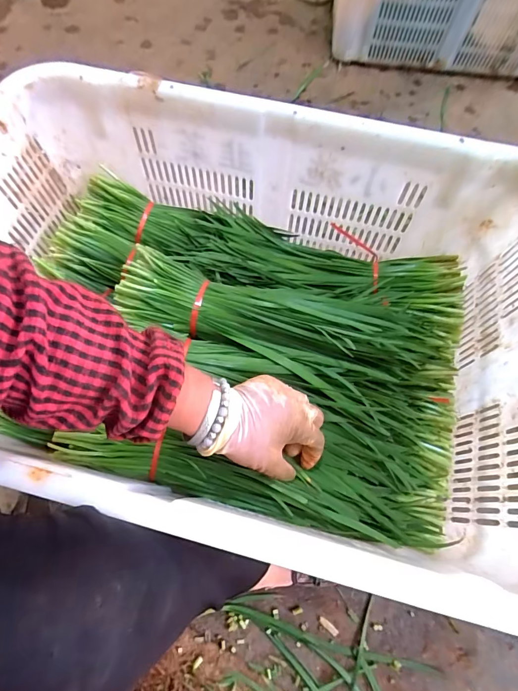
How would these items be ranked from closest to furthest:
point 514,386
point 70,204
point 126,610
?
point 126,610 → point 514,386 → point 70,204

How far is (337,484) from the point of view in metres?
0.413

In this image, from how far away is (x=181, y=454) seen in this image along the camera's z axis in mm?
404

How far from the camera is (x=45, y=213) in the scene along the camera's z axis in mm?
550

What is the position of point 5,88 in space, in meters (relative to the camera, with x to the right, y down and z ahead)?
(-0.306, -0.310, 0.448)

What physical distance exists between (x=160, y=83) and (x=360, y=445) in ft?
1.657

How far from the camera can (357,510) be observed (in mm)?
402

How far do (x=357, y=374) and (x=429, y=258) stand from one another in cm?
26.2

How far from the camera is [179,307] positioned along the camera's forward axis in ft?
1.518

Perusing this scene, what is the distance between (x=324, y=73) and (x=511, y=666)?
148.3 centimetres

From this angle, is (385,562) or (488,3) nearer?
(385,562)

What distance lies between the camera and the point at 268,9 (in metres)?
1.339

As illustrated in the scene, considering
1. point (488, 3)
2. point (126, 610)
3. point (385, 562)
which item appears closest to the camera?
point (126, 610)

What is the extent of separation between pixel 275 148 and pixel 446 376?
1.222ft

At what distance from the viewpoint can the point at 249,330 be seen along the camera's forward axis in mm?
459

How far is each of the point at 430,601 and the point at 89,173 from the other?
68.1 cm

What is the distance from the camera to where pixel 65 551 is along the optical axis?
0.208 m

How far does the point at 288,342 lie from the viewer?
45.5 cm

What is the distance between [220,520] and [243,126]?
1.504 feet

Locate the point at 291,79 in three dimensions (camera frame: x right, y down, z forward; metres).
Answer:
(0.105, -0.860, 1.198)

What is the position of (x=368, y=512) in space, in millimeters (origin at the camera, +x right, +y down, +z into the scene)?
(119, 181, 403)

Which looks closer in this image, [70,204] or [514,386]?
[514,386]
